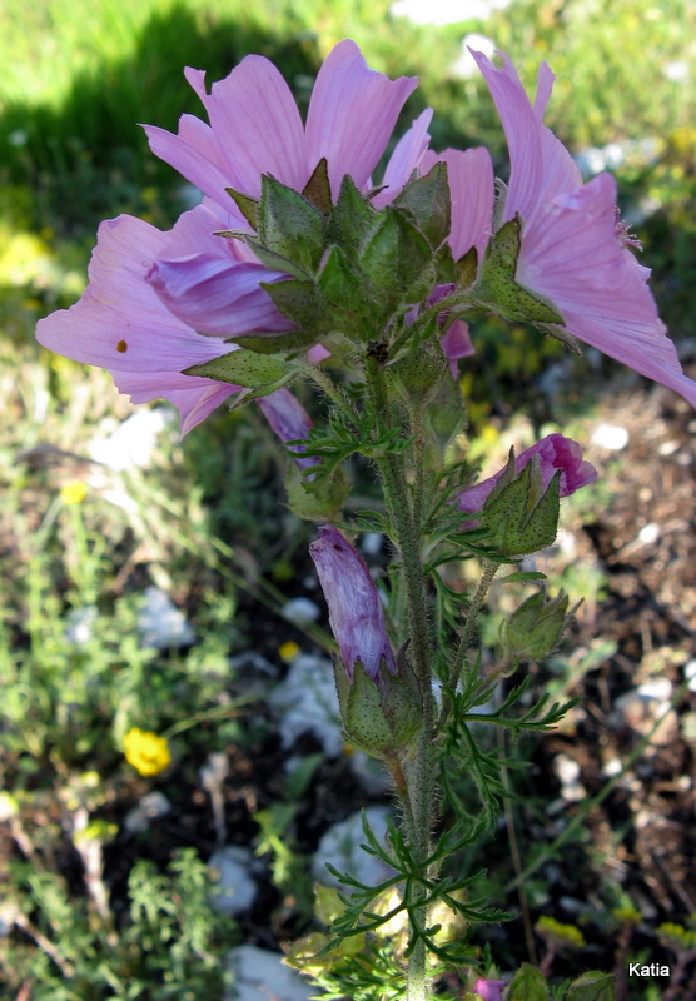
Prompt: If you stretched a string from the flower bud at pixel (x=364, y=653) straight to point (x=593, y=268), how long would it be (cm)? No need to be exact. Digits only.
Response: 6

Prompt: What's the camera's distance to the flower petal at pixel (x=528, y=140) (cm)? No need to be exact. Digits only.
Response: 16

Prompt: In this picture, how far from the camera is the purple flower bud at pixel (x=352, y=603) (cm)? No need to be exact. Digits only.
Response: 18

